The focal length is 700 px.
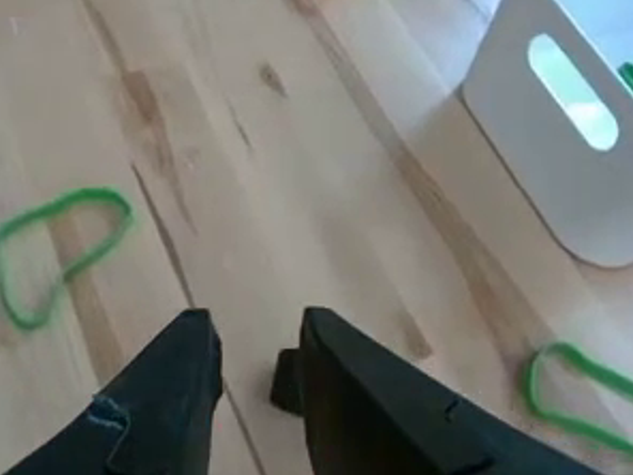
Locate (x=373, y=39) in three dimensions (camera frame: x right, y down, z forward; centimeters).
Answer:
(2.9, -10.6, 38.1)

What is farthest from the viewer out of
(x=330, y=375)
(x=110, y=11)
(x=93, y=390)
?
(x=110, y=11)

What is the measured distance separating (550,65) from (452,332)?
122 mm

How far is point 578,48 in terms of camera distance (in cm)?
29.6

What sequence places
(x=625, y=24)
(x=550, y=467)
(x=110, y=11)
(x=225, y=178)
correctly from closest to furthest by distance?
(x=550, y=467) → (x=225, y=178) → (x=110, y=11) → (x=625, y=24)

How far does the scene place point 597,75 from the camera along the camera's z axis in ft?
0.962

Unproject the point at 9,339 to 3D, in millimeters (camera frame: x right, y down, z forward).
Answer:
(-115, 38, 248)

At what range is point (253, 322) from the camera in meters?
0.280

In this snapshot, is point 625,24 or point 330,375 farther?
point 625,24

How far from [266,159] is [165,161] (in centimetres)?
4.7

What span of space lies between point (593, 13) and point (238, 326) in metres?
0.256

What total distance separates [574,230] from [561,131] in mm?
44

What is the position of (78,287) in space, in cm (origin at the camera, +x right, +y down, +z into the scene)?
(-9.4, 2.0, 26.6)

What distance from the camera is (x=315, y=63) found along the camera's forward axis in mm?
361

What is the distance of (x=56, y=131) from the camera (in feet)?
0.981

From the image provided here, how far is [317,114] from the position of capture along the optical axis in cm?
34.4

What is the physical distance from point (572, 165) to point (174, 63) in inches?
7.36

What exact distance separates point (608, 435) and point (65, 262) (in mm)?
228

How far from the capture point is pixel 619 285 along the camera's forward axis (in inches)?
13.37

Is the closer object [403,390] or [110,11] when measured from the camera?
[403,390]

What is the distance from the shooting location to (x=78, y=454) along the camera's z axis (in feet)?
0.199

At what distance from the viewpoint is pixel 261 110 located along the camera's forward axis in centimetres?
33.6

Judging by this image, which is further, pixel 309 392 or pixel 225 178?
pixel 225 178
